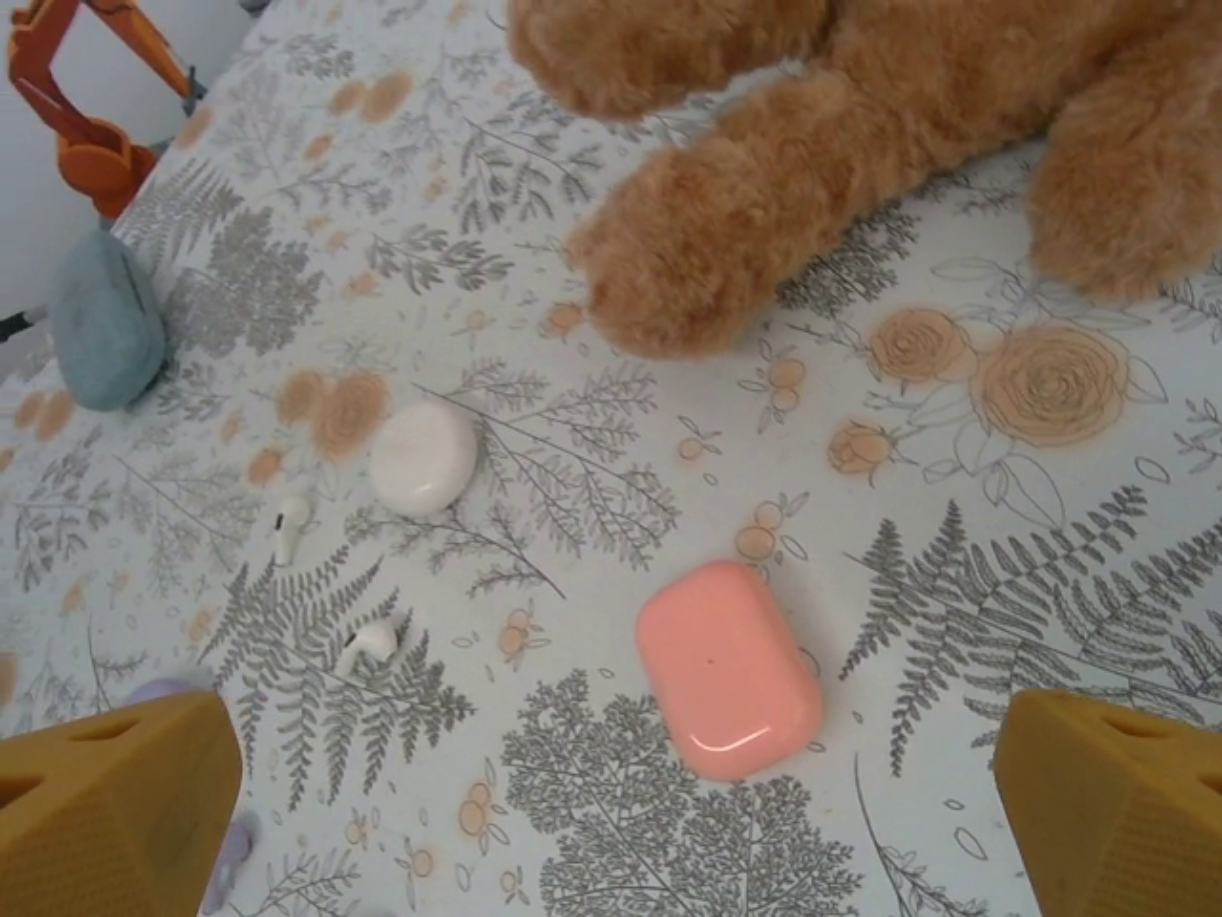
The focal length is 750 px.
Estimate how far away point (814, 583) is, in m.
0.231
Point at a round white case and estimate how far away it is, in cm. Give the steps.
Location: (422, 457)
Edge pixels: (395, 512), (449, 405)
Span in the image = √((449 - 395)² + (512 - 405)²) = 120 px
Real span ≈ 4.8 cm
Distance = focal length · real span / span in the image = 750 · 4.8 / 120 = 30.0 cm
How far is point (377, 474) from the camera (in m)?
0.309
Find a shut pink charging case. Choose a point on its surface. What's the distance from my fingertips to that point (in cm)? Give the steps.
Where the fingertips would meet: at (617, 731), depth ≈ 9.4 cm
Shut pink charging case: at (726, 669), depth ≈ 21.2 cm
Forward = object depth - fingertip depth = 21.2 - 9.4 = 11.8 cm
Right of the fingertips ≈ 3.1 cm
Down from the fingertips ≈ 2.6 cm
Distance = √(forward² + right² + down²) = √(11.8² + 3.1² + 2.6²) = 12.5 cm
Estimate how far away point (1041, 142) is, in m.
0.249
